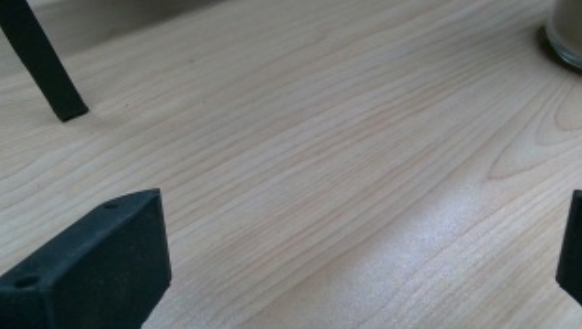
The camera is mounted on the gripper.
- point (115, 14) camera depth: 0.304 meters
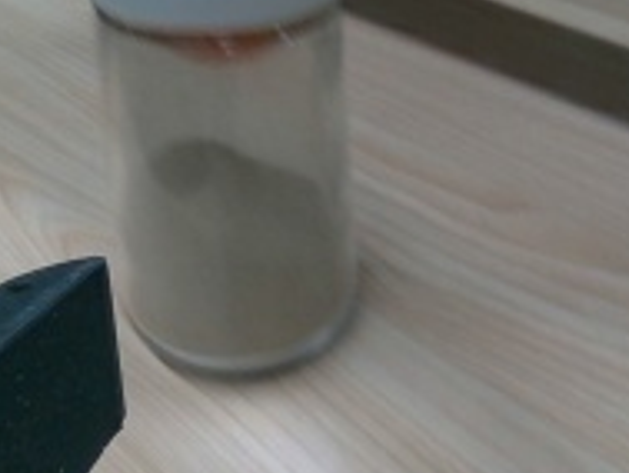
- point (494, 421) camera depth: 0.193 meters
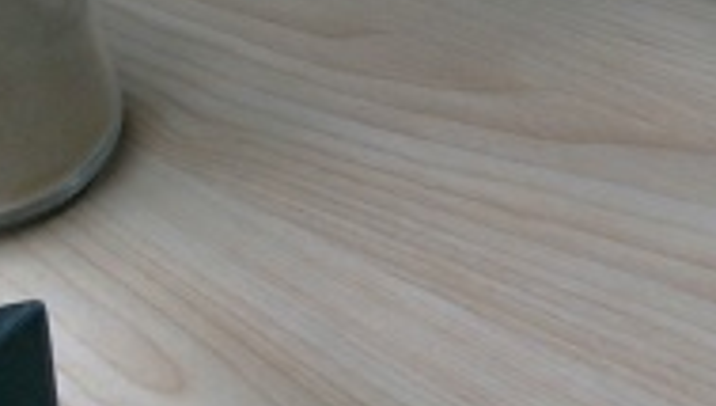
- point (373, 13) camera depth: 0.264 meters
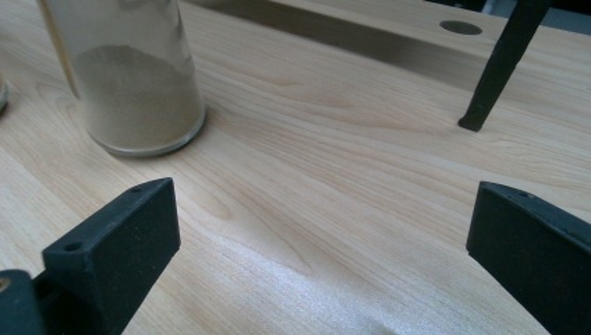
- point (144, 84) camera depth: 0.154 meters
